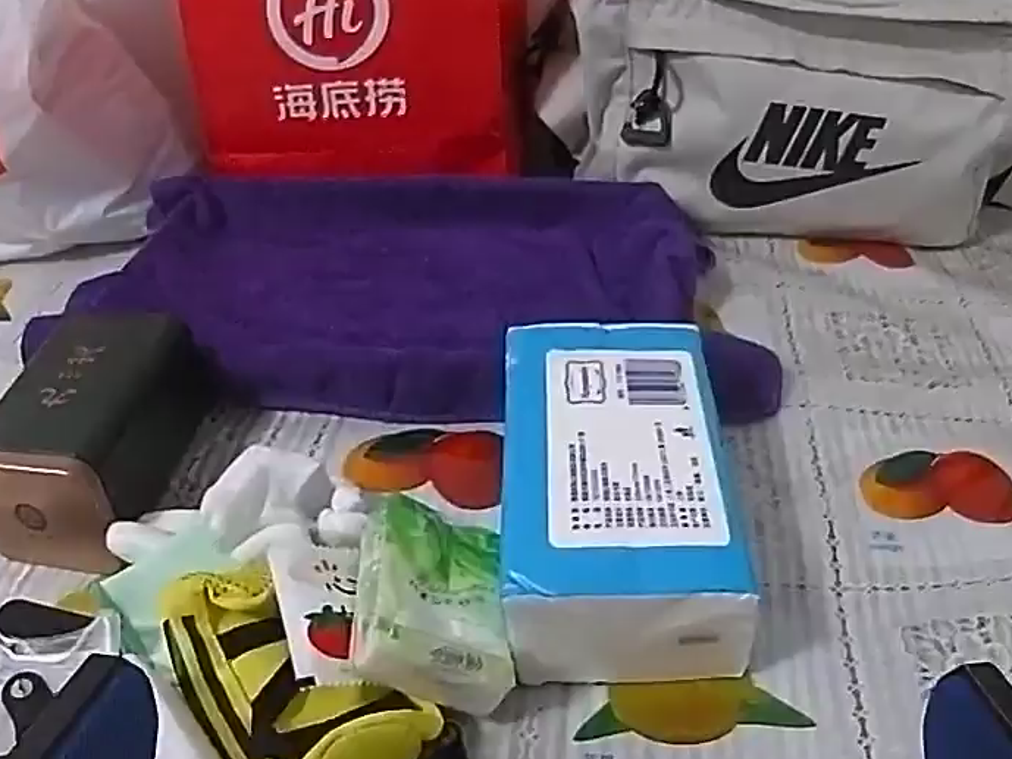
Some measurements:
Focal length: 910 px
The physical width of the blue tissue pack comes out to 0.086 metres.
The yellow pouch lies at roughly 0.264 metres from the camera.
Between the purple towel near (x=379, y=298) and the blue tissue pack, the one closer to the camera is the blue tissue pack.
